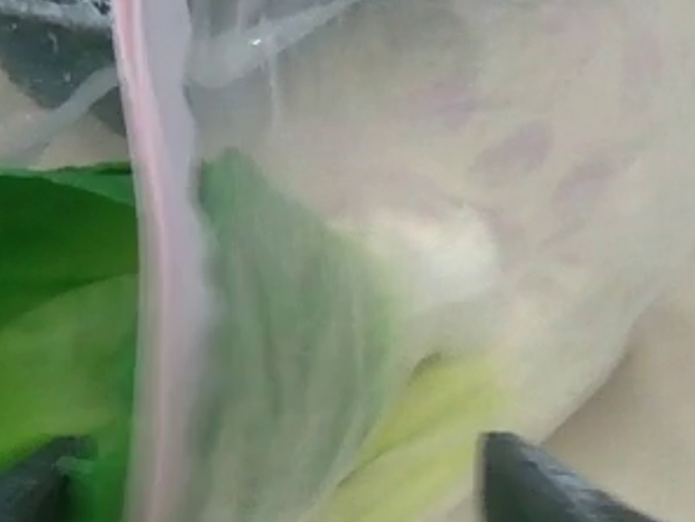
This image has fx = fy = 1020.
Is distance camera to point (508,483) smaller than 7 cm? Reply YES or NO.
NO

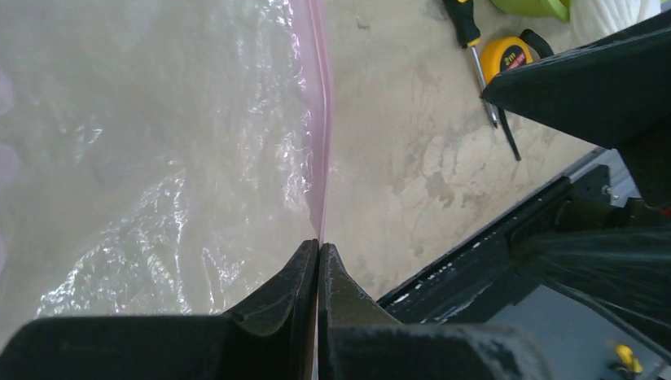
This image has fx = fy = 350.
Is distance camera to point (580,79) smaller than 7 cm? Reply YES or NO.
NO

